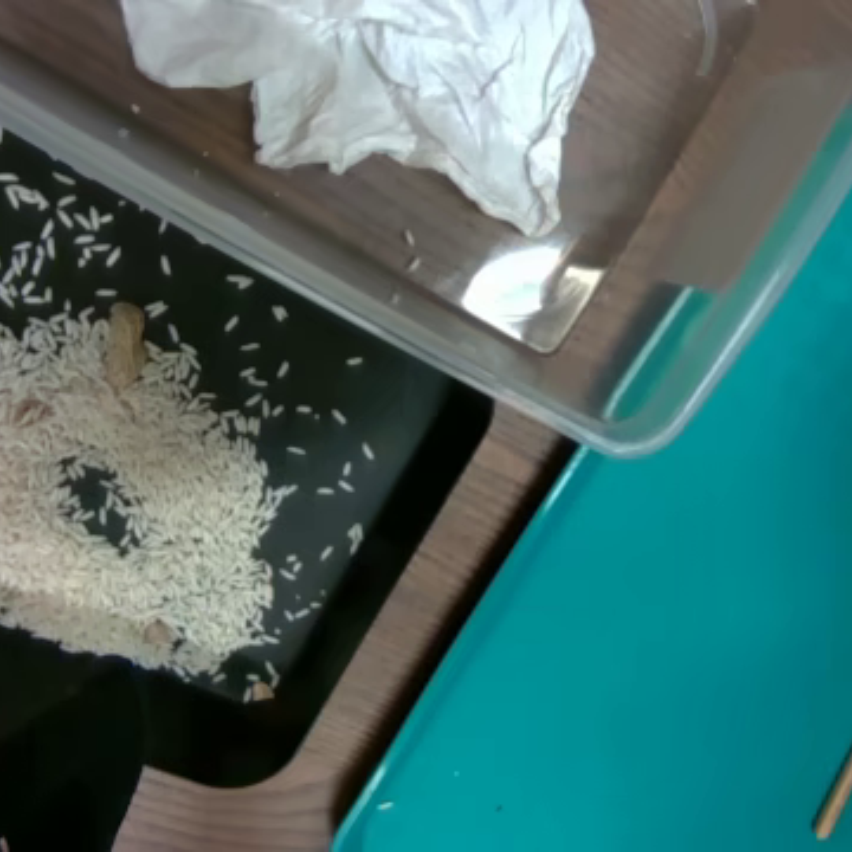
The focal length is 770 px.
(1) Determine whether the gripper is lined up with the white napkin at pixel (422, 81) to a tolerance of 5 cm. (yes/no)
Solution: No
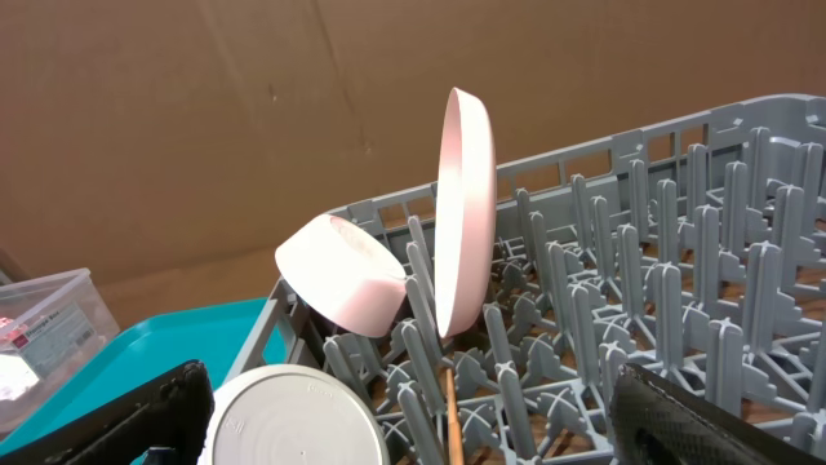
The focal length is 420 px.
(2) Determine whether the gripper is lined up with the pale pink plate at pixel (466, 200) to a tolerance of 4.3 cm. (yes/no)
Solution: Yes
